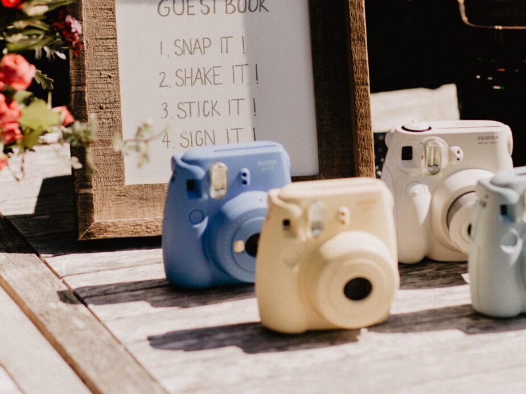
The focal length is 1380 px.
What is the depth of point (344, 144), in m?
1.296
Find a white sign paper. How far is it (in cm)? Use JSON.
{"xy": [214, 41], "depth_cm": 129.5}
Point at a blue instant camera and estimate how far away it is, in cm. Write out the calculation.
Pixel: (218, 211)
Edge pixels: (183, 286), (251, 142)
Span in pixels = sqrt((251 - 183)**2 + (286 - 142)**2) = 159 px
Physical span ~ 13.1 cm
Distance = focal length * physical span / span in pixels = 1380 * 13.1 / 159 = 113.7 cm
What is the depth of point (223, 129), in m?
1.290
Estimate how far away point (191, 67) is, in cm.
128.8
